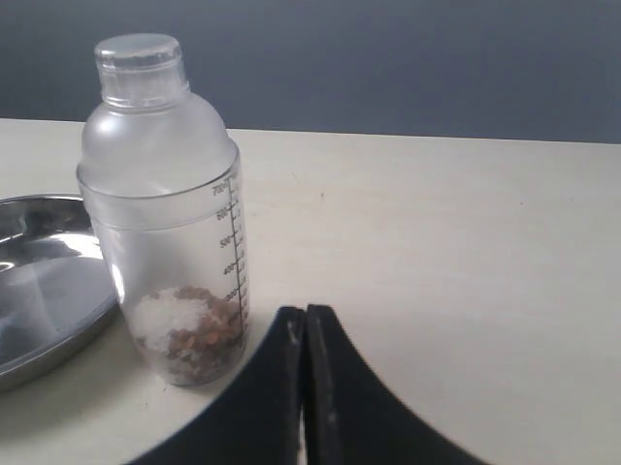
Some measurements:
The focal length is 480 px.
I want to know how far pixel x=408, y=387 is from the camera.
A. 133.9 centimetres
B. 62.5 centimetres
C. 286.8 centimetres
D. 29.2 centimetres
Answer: D
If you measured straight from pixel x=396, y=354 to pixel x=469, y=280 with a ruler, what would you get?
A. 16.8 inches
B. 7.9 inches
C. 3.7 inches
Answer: C
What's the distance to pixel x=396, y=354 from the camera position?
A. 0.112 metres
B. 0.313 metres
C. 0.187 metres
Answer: B
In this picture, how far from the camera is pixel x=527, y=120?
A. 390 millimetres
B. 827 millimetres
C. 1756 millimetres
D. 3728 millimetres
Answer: B
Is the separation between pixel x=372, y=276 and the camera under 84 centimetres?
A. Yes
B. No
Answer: A
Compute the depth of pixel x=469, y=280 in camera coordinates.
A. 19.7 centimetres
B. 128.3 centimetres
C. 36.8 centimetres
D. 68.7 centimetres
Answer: C
